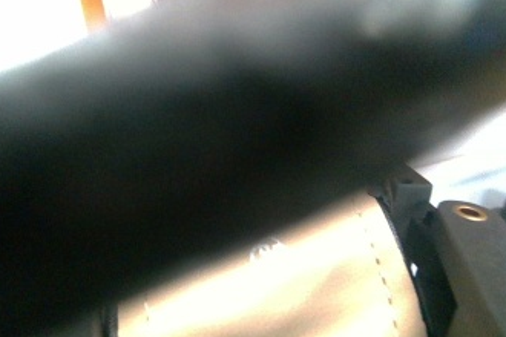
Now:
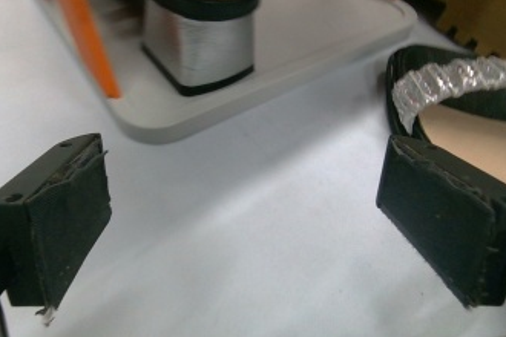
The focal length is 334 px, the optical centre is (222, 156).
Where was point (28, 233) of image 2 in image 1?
on the gripper
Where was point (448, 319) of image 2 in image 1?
out of view
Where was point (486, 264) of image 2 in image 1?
on the gripper
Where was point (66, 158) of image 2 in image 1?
on the gripper
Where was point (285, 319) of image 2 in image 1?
out of view
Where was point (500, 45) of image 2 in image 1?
out of view
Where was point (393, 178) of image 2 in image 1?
on the gripper
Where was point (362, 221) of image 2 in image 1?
out of view
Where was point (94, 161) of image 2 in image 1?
on the gripper
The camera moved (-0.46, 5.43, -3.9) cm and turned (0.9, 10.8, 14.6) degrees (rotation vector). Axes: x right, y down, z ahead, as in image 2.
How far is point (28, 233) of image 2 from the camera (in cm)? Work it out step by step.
Match in image 1: it moves with the camera, so can't triangulate
Depth ~ 6.5 cm
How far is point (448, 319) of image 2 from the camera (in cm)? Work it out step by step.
Match in image 1: out of view, so can't triangulate
Depth ~ 13.1 cm
